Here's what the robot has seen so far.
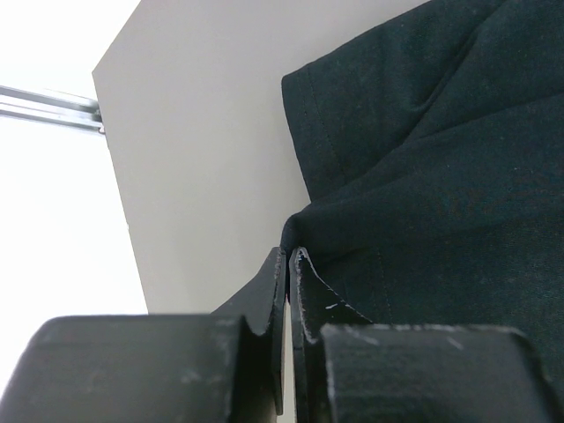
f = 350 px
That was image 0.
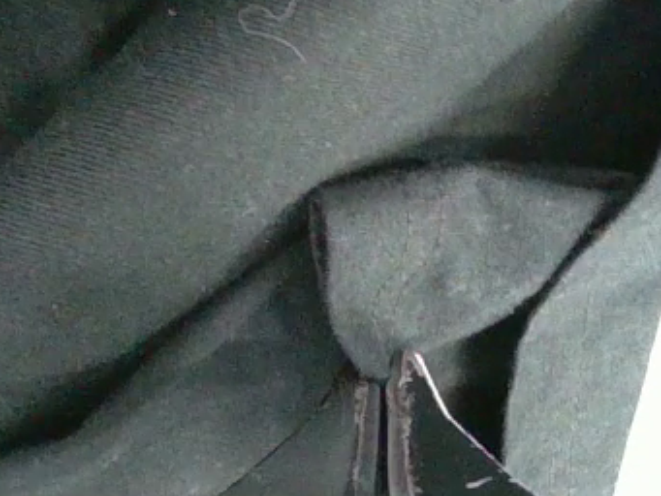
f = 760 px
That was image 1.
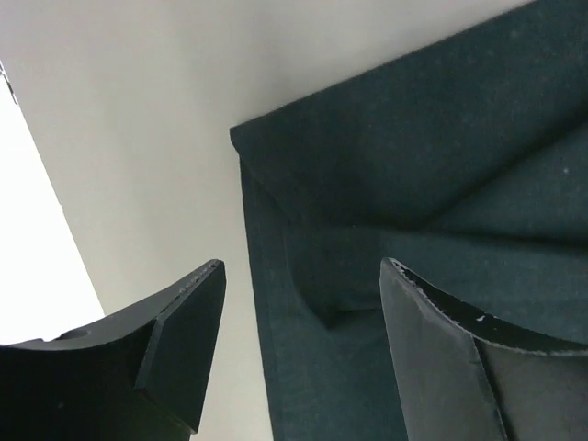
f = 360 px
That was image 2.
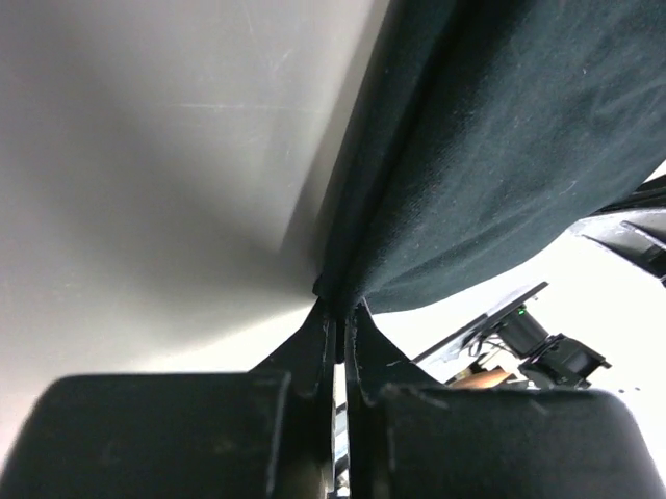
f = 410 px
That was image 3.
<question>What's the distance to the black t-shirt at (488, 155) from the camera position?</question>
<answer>The black t-shirt at (488, 155) lies at roughly 129 mm from the camera.</answer>
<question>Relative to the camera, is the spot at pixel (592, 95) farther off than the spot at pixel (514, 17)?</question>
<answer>yes</answer>
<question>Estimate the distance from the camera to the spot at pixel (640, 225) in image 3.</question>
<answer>From where the picture was taken, the spot at pixel (640, 225) in image 3 is about 277 mm away.</answer>
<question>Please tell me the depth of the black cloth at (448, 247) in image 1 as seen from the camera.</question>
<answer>From where the picture was taken, the black cloth at (448, 247) in image 1 is about 125 mm away.</answer>
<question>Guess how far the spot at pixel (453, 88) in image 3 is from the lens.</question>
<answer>The z-distance from the camera to the spot at pixel (453, 88) in image 3 is 98 mm.</answer>
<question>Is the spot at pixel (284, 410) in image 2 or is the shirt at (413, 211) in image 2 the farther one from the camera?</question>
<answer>As for the spot at pixel (284, 410) in image 2 and the shirt at (413, 211) in image 2, the farther away is the spot at pixel (284, 410) in image 2.</answer>
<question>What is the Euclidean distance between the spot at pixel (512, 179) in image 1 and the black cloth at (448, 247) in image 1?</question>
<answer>In the real scene, the spot at pixel (512, 179) in image 1 and the black cloth at (448, 247) in image 1 are separated by 16 mm, point to point.</answer>
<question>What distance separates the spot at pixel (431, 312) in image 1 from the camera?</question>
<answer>The spot at pixel (431, 312) in image 1 sits 127 mm from the camera.</answer>
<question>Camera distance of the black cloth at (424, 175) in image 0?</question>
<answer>Along the camera's viewing axis, the black cloth at (424, 175) in image 0 is 143 mm out.</answer>
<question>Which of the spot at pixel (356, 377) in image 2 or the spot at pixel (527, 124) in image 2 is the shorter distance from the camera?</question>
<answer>Checking the spot at pixel (356, 377) in image 2 against the spot at pixel (527, 124) in image 2, the one with less depth is the spot at pixel (527, 124) in image 2.</answer>
